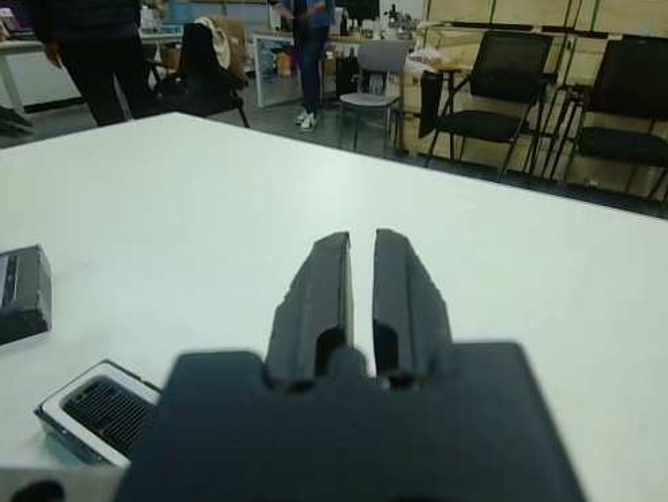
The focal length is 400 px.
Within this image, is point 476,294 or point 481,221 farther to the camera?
point 481,221

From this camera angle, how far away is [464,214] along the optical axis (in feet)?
1.70

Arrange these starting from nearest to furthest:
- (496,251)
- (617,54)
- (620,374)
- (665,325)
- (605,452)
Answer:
(605,452) → (620,374) → (665,325) → (496,251) → (617,54)

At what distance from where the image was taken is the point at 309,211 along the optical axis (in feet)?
1.73

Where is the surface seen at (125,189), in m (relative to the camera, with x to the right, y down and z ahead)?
(-0.293, -0.087, 0.585)

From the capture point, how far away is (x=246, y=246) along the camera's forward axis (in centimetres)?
44.8

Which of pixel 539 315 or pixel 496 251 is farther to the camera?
pixel 496 251

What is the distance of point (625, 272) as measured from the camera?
1.321 feet

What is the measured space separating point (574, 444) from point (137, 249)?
434 millimetres

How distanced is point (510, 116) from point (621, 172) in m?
0.73

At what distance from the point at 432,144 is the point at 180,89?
5.062 feet

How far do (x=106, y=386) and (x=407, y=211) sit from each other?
38.6 centimetres

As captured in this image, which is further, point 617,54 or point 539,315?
point 617,54

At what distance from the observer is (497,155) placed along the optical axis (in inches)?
101.42

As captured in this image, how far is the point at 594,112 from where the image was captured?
2.24 m

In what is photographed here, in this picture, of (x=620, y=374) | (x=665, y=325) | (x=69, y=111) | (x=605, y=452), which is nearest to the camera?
(x=605, y=452)

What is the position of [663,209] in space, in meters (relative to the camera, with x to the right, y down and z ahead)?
(1.904, -0.242, 2.180)

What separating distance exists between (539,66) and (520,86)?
5.74 inches

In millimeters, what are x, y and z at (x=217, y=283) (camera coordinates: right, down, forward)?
(-112, 31, 391)

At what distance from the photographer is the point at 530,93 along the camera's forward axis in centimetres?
231.1

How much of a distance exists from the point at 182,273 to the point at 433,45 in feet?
10.30

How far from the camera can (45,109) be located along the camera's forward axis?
134.67 inches

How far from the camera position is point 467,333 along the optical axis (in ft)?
1.07
